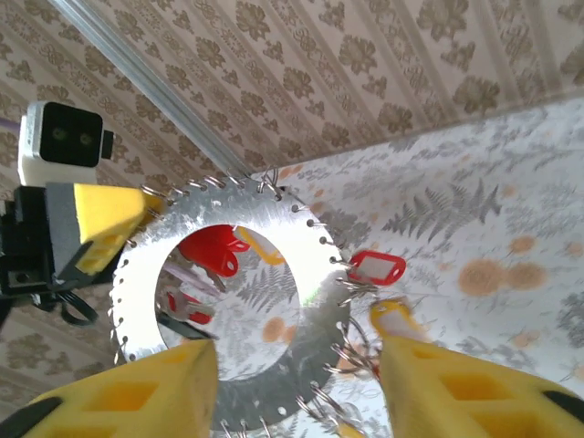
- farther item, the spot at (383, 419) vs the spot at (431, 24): spot at (431, 24)
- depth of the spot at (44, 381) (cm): 68.7
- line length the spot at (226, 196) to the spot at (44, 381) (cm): 73.9
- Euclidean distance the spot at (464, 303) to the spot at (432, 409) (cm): 35.4
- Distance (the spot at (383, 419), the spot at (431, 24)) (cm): 50.2
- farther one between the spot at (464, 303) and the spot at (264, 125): spot at (264, 125)
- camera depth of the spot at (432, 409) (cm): 6.1
